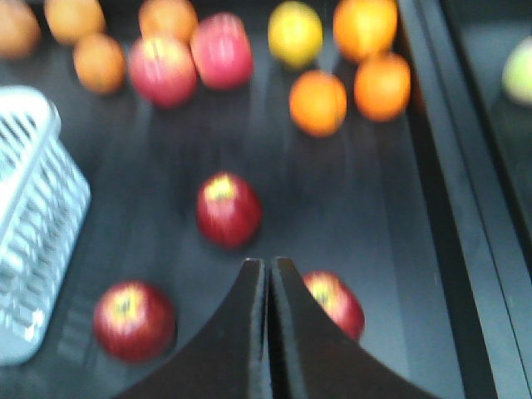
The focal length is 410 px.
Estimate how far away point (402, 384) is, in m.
0.062
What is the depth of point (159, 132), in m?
0.600
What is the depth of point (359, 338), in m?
0.385
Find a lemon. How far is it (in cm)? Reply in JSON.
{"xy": [294, 24], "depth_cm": 59.6}
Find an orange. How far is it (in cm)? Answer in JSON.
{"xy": [318, 96], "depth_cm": 52.0}
